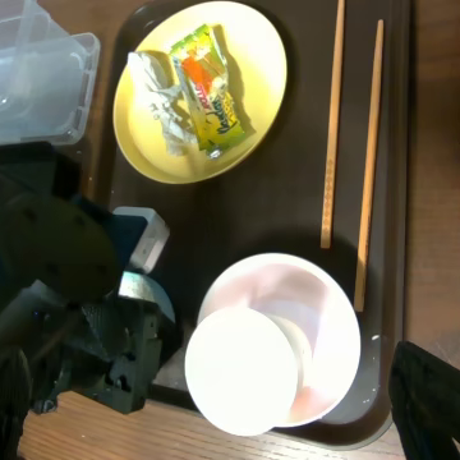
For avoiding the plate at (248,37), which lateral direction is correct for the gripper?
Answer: Left.
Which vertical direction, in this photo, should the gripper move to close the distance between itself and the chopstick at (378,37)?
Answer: Up.
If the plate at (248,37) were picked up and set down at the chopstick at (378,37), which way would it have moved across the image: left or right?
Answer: Right.
